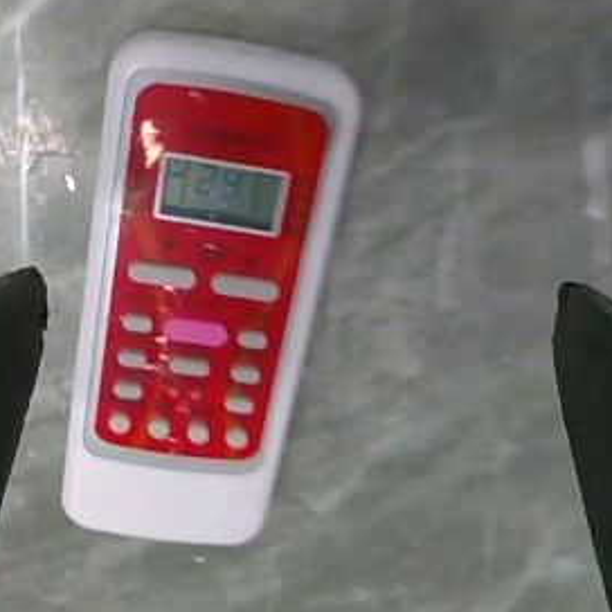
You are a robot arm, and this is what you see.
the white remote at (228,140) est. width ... 2.1 in.
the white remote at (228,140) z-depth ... 7.4 in.
